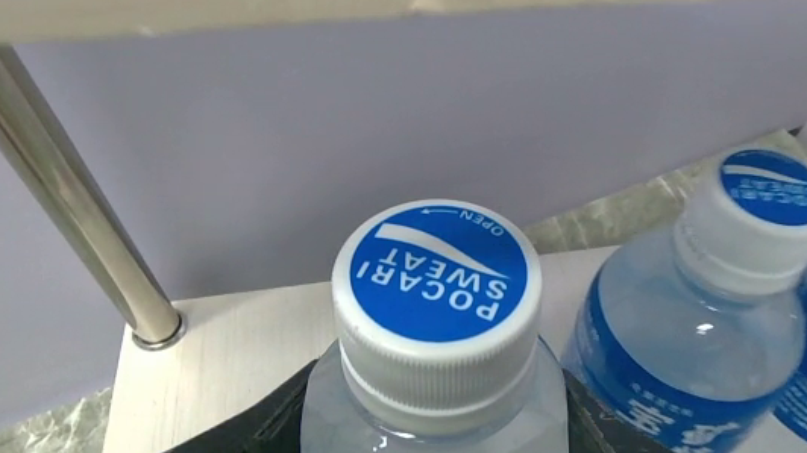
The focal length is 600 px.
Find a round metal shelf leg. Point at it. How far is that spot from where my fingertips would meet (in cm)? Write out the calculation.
Where the fingertips would meet: pixel (446, 379), depth ≈ 14.9 cm
Round metal shelf leg: pixel (78, 199), depth ≈ 26.2 cm
Forward = object depth − fingertip depth = 26.2 − 14.9 = 11.3 cm
Right of the fingertips ≈ -16.9 cm
Down from the fingertips ≈ -6.6 cm
Distance = √(forward² + right² + down²) = √(11.3² + (-16.9)² + (-6.6)²) = 21.4 cm
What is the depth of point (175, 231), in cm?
34.4
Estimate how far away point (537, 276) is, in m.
0.088
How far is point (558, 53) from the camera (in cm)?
38.7
